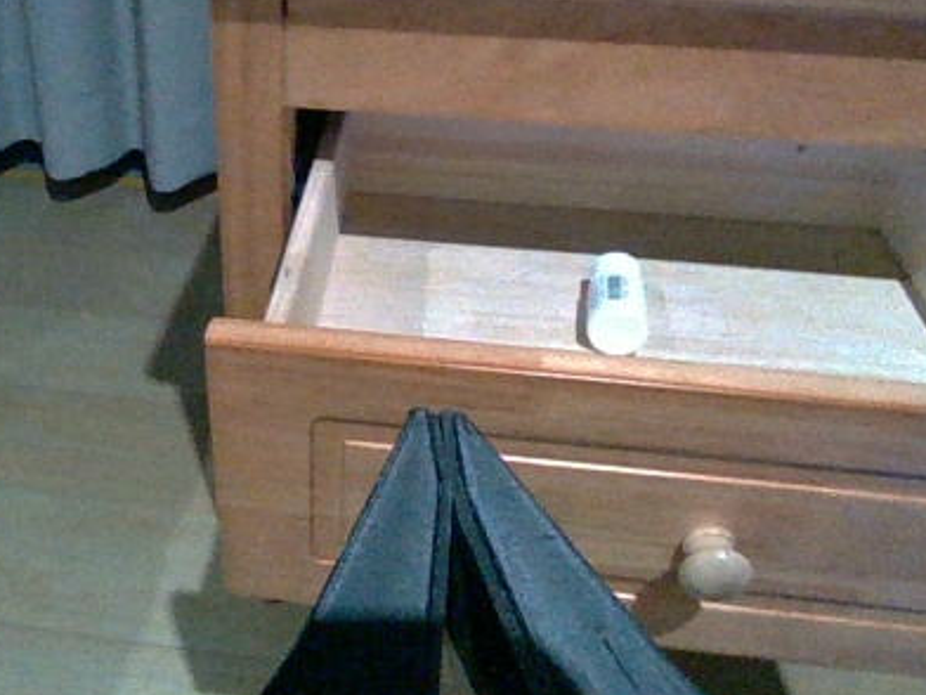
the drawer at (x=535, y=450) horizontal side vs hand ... right
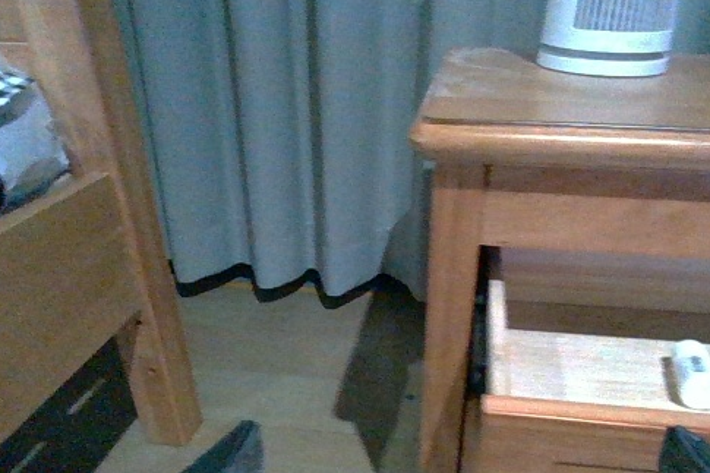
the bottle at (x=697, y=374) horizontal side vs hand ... right
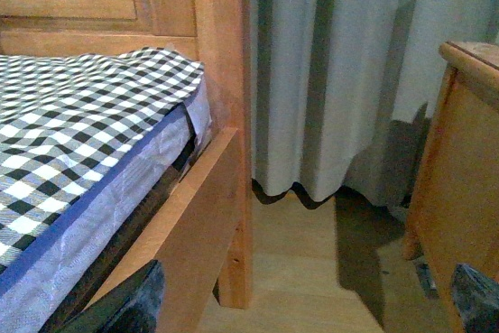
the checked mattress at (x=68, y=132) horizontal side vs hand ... left
